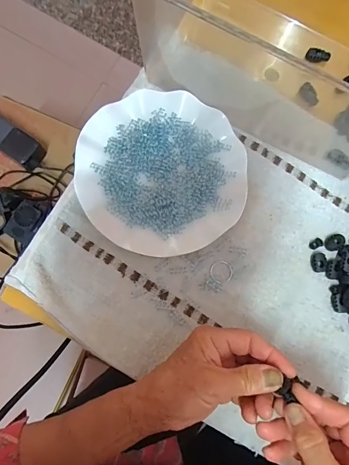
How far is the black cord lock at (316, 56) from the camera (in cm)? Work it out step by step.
Opposite edges: (305, 53), (329, 59)
Actual span: about 3.1 cm
Span in the image = sqrt((329 - 305)^2 + (59 - 53)^2) = 25 px
Focal length: about 340 px
Depth = focal length * actual span / span in the image = 340 * 3.1 / 25 = 42.2 cm
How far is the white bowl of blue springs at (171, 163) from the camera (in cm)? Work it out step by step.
Opposite edges: (73, 176), (247, 176)
Actual span: about 19.4 cm
Span in the image = 247 - 73 = 174 px
Depth = focal length * actual span / span in the image = 340 * 19.4 / 174 = 37.9 cm
